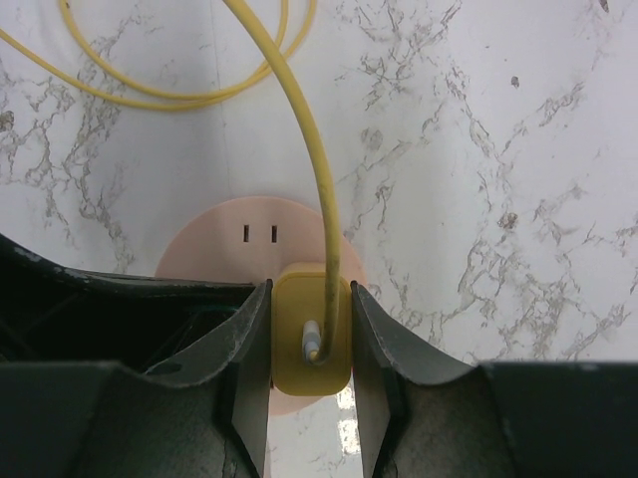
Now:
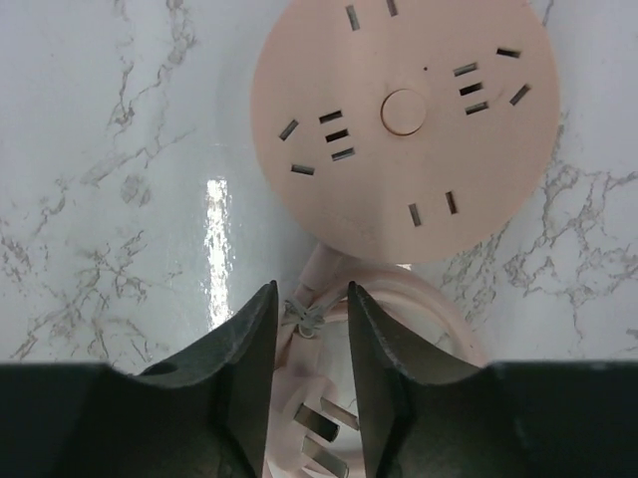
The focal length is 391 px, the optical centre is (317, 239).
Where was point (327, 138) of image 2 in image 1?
hidden
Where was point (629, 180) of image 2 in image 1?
[455, 315]
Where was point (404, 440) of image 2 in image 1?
on the gripper
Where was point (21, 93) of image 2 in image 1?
out of view
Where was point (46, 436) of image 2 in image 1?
on the gripper
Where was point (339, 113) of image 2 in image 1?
hidden
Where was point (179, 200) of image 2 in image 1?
hidden
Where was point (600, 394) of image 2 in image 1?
on the gripper
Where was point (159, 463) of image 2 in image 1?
on the gripper
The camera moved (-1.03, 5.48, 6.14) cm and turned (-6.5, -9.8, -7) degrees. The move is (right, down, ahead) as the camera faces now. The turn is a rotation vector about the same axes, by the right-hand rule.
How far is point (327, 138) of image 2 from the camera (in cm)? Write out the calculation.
In image 1: hidden, so can't triangulate
Depth by eye ≈ 12.6 cm
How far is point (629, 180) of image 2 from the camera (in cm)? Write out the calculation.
In image 1: (455, 315)
Lens distortion: small
Without the rotation = (455, 315) rotated by (6.5, 9.8, 7) degrees = (524, 295)
Shift in y = 295 - 180 = 115 px
Pixels from centre = 295 - 239 = 56 px
Depth = (focal length · move down - pixels from centre · move ahead) / shift = (391 · 5.48 - 56 · 6.14) / 115 = (2142.68 - 343.84) / 115 = 1798.84 / 115 = 15.6 cm
